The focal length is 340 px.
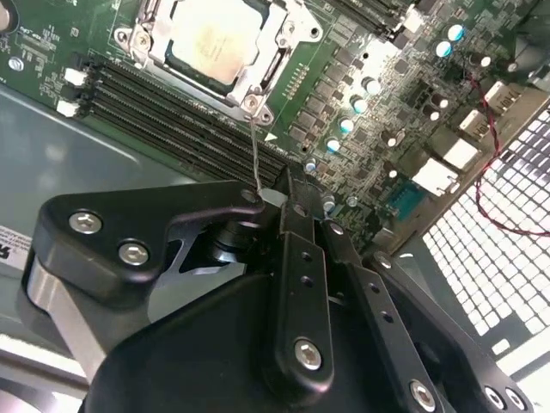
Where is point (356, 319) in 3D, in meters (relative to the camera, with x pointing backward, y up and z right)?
(-0.083, -0.028, 0.020)

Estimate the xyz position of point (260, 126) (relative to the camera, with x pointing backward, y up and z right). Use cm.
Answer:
(-21.9, 5.0, -0.8)

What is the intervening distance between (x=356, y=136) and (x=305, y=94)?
0.140ft

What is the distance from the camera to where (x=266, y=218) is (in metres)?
0.114

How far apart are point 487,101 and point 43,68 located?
0.263m

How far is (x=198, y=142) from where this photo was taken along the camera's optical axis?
22.4 centimetres

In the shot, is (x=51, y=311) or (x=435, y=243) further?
(x=435, y=243)

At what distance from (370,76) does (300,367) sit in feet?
0.607

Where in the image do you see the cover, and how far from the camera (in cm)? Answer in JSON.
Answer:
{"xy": [278, 59], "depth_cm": 19.5}

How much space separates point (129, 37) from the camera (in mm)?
194

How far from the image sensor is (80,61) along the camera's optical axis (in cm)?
18.5

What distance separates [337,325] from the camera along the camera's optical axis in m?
0.082

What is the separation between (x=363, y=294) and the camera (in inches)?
3.42

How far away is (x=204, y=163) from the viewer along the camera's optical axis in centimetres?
23.2

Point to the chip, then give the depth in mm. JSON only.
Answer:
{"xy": [211, 39], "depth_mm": 187}

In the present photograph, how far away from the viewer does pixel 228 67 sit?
0.195 m

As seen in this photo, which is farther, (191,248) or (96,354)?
(191,248)

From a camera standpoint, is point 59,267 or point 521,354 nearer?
point 59,267

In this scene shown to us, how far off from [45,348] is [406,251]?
19.4cm

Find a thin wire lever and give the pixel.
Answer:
[254, 147]
